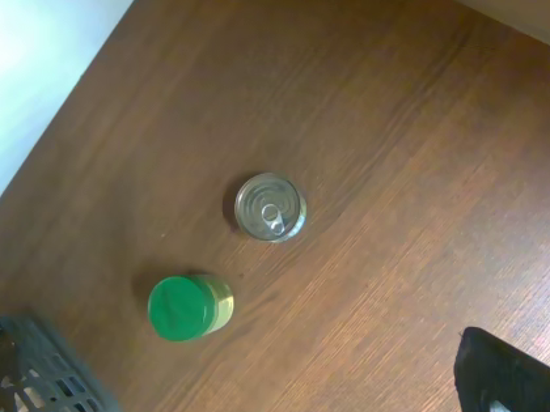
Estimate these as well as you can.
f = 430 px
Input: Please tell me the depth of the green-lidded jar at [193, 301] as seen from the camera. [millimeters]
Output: Roughly 422 millimeters.
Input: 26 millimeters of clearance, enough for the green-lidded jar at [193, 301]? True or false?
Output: False.
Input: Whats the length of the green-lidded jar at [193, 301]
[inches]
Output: Roughly 3.7 inches.
